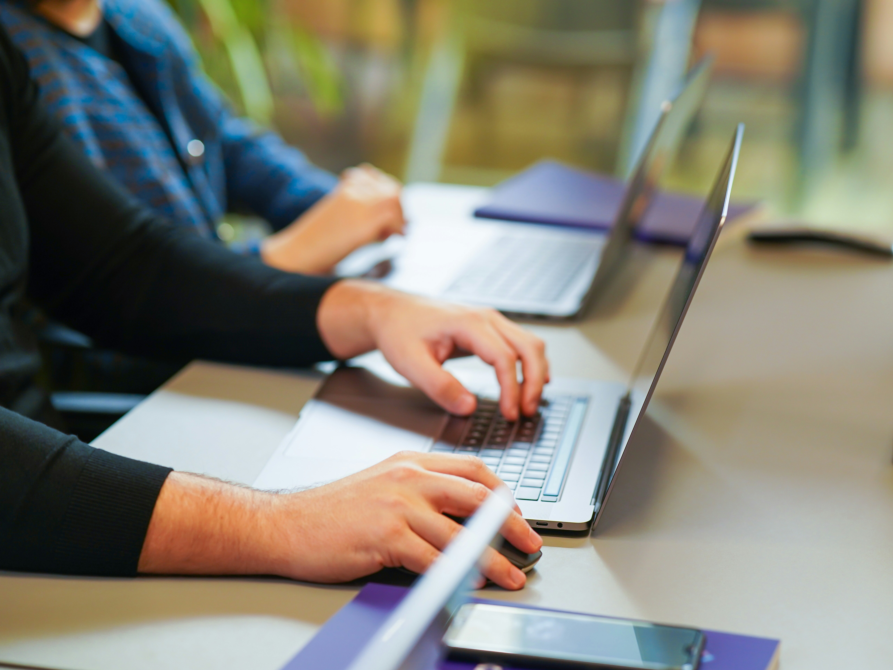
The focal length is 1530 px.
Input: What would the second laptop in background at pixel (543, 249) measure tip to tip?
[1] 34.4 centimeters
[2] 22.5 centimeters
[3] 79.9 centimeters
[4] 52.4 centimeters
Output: 1
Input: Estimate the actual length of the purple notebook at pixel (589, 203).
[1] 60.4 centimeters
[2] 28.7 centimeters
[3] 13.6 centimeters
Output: 2
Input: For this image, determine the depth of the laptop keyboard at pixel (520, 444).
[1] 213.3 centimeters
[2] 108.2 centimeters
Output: 2
